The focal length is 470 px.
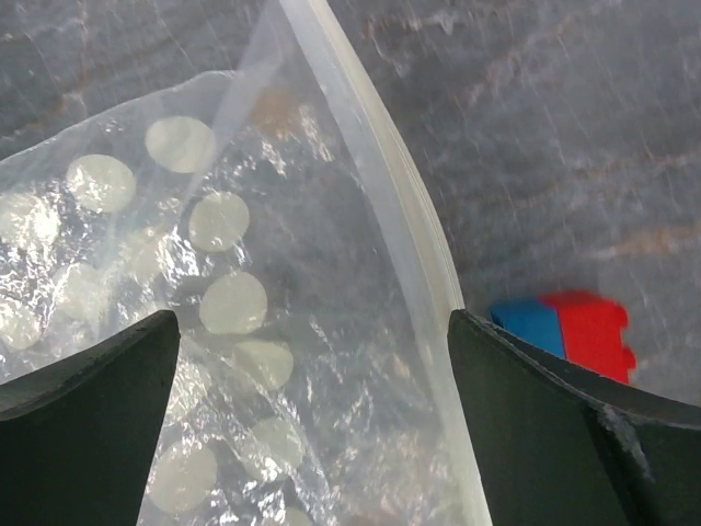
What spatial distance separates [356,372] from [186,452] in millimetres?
92

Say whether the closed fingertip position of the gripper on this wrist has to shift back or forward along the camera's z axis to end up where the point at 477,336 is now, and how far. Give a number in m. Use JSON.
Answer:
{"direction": "back", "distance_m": 0.024}

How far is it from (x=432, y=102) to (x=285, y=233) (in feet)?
0.280

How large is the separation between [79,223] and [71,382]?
0.529 feet

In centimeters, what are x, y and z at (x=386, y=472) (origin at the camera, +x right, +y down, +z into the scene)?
(1.6, 9.5, 21.6)

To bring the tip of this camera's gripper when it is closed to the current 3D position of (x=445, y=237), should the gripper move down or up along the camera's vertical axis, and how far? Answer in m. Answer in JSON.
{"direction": "up", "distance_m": 0.028}

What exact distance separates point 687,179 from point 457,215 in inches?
3.54

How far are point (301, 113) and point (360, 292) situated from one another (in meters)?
0.083

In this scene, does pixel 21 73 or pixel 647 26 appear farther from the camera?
pixel 21 73

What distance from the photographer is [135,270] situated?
0.718 feet

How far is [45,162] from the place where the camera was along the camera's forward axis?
222 millimetres

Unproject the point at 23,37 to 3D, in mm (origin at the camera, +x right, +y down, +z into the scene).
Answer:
(-162, -112, 222)

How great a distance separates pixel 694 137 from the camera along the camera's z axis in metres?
0.196

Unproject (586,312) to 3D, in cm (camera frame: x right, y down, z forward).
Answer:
(8.4, 1.8, 17.5)

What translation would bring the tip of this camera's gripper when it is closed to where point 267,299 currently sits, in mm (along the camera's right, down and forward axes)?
(-26, 0, 67)

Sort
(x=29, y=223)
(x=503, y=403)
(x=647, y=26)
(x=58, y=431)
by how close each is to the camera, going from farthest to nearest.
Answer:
(x=29, y=223)
(x=647, y=26)
(x=503, y=403)
(x=58, y=431)

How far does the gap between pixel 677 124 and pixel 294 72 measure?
15.8 centimetres

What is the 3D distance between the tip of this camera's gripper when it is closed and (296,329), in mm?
70

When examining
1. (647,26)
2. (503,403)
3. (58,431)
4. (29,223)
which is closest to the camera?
(58,431)

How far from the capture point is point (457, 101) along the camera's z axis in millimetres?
204

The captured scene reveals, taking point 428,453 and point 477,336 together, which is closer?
point 477,336

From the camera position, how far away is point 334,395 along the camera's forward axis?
0.711ft

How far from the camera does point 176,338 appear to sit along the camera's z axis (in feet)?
0.478

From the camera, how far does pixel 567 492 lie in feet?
0.267

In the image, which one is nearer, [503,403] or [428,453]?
[503,403]

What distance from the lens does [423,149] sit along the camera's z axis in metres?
0.207

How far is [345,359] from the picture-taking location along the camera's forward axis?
0.705 feet
